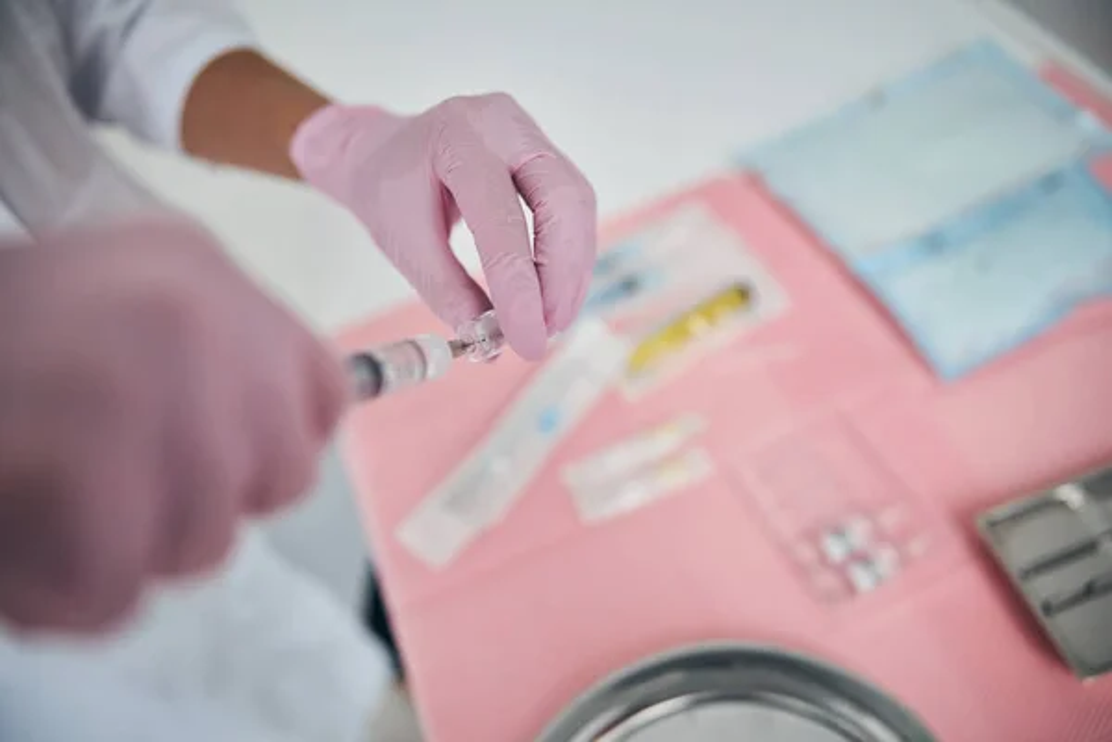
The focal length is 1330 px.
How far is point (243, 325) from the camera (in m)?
0.480
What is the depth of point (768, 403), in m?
0.804
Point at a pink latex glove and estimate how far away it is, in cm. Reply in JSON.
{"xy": [473, 188], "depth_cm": 66.8}
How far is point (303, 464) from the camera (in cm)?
50.3
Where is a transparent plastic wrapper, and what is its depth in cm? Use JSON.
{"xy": [516, 446], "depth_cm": 81.6}
